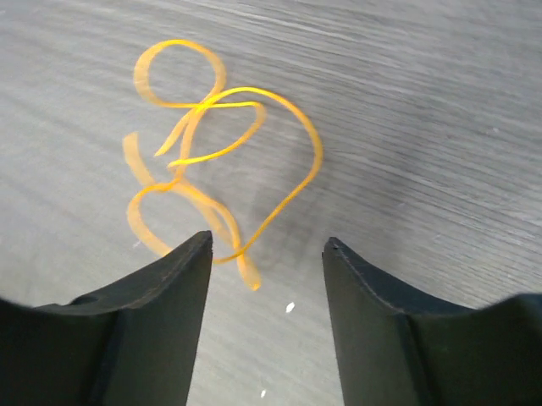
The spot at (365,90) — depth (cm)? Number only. 15.7
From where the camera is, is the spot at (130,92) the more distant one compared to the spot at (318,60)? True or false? True.
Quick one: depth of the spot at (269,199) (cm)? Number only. 18.3
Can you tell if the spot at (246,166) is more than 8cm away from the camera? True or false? True.
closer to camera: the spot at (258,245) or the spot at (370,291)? spot at (370,291)
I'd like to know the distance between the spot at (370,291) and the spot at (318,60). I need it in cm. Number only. 12.2
